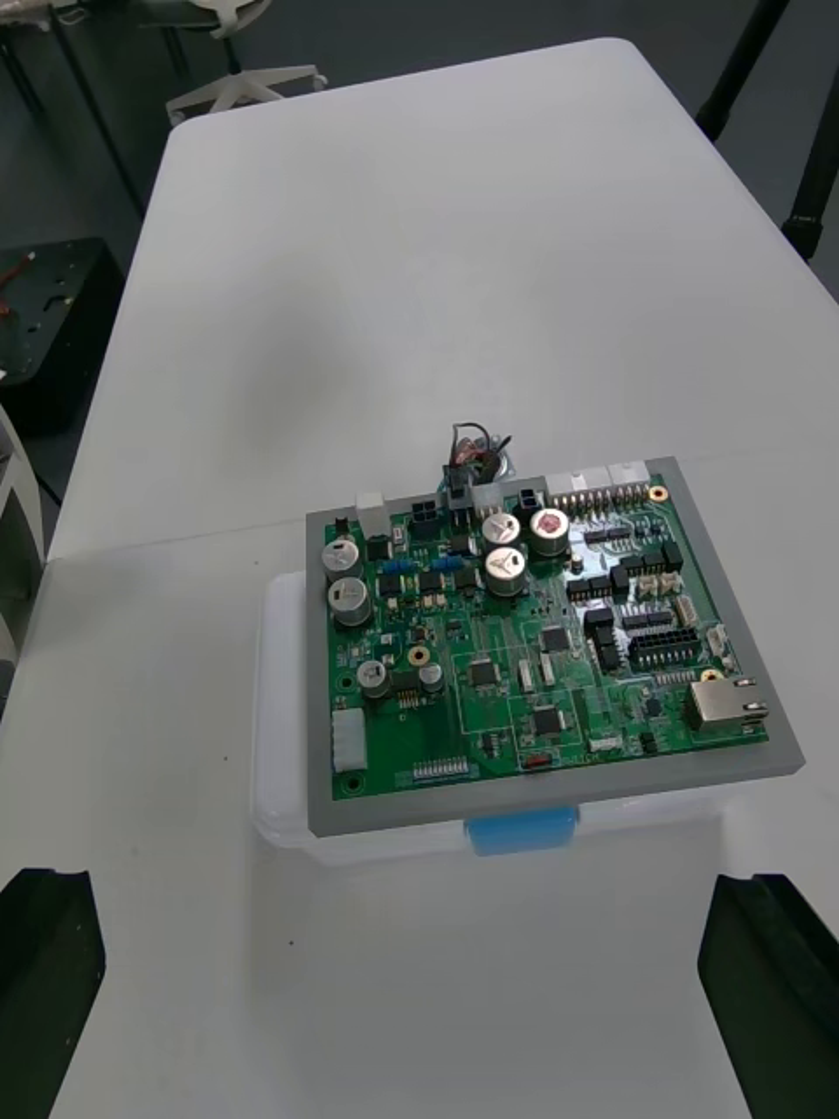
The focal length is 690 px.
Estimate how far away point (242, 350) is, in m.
0.695
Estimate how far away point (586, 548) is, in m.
0.323
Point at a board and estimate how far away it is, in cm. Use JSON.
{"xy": [540, 677], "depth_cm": 29.2}
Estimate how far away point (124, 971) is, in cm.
36.8
